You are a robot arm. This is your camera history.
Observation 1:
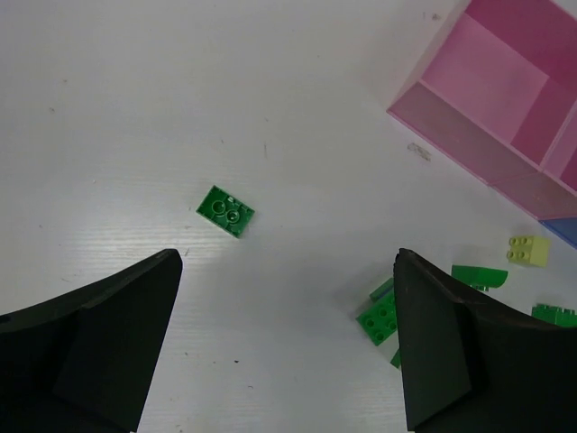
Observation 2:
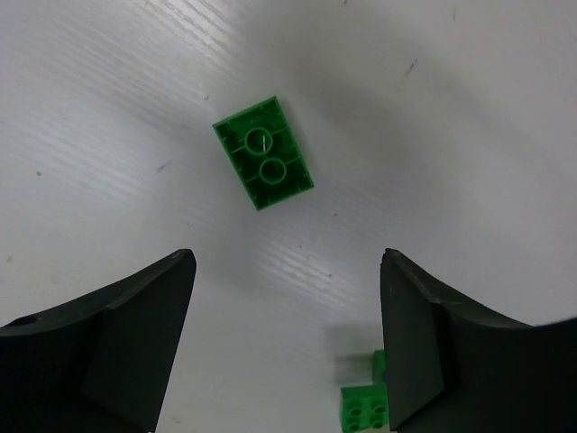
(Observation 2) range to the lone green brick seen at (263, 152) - 168 mm
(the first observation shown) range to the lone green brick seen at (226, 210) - 348 mm
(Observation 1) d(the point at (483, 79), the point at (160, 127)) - 373 mm
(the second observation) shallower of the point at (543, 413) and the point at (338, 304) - the point at (543, 413)
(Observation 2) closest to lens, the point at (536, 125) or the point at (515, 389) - the point at (515, 389)
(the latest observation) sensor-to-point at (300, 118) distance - 181 mm
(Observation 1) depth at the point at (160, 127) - 362 mm
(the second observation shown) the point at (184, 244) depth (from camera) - 209 mm
